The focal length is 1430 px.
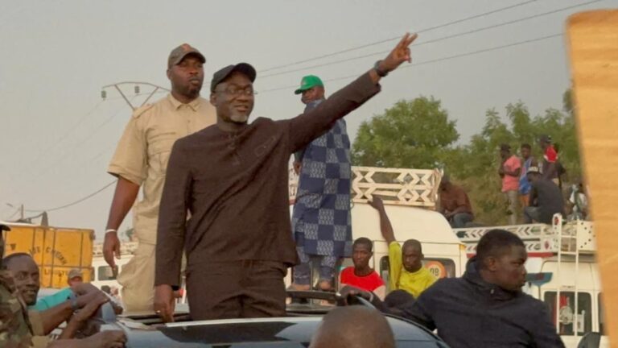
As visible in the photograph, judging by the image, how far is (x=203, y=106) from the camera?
23.4ft

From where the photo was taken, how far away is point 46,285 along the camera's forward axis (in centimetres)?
3020

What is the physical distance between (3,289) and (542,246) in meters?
13.3

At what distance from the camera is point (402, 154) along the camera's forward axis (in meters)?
69.2

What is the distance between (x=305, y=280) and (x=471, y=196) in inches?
1869

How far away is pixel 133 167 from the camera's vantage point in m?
7.09

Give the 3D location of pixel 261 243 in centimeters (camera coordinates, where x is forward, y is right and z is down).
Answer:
(623, -21, 30)

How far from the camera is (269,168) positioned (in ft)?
20.8

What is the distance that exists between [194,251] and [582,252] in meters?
12.3

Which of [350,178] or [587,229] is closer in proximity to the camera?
[350,178]

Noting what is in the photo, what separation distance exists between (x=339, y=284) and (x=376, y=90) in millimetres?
5070

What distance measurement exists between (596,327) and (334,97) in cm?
1113

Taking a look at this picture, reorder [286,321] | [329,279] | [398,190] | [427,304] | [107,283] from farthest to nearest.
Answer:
[107,283] > [398,190] > [329,279] > [427,304] > [286,321]

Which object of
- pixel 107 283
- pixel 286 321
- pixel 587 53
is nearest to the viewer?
pixel 587 53

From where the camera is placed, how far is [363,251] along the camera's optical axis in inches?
452

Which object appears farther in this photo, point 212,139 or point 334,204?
point 334,204

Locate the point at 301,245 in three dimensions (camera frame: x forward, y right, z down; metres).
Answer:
(10.48, -0.06, 0.52)

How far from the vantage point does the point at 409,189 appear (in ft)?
52.8

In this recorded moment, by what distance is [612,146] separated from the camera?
9.47 ft

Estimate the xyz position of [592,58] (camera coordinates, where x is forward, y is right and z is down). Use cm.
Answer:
(290, 57, -23)

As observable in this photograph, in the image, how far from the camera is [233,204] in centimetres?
627

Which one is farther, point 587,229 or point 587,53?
point 587,229

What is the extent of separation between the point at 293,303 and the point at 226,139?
1.17m
